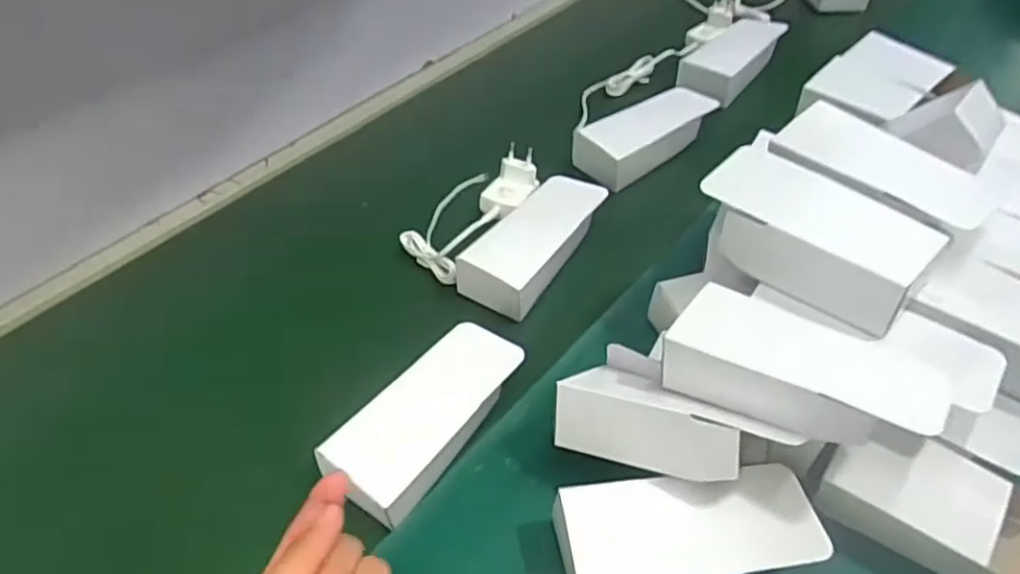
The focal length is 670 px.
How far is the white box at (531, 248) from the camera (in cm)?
58.8
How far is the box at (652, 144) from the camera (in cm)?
68.8
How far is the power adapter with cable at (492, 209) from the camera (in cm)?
63.1
